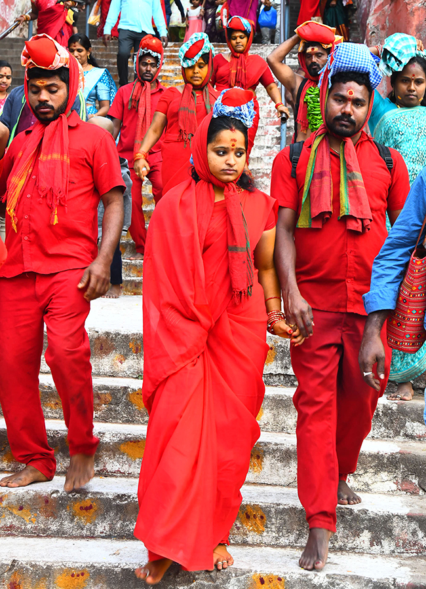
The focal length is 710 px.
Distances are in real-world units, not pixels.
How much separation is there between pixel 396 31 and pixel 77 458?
6100 millimetres

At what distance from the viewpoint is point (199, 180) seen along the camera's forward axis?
3.46 metres

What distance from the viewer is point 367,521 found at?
11.7 ft

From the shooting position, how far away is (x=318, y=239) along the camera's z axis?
3.53 meters

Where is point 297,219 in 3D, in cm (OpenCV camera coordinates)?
(43, -38, 362)

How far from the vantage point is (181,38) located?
44.2ft

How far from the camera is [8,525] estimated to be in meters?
3.65

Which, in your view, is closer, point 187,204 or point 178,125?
point 187,204

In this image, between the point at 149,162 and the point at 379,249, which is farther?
the point at 149,162

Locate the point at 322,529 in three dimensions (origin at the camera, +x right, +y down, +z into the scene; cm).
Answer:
(50, 109, 327)

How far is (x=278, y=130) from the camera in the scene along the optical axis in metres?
8.98

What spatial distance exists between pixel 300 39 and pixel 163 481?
3761mm

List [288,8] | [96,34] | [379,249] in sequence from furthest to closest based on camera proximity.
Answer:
1. [96,34]
2. [288,8]
3. [379,249]

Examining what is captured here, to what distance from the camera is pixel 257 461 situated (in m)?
4.02

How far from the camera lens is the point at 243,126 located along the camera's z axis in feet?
11.2

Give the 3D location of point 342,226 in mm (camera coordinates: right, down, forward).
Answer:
(640, -339, 3496)

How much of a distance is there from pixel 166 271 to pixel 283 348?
1.70m

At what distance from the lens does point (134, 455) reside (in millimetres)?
4062

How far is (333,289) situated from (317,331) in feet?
0.74

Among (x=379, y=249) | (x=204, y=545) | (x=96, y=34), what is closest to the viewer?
(x=204, y=545)

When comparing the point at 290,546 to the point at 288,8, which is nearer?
the point at 290,546

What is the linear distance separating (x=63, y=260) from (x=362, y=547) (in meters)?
2.13

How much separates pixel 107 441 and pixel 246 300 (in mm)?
1340
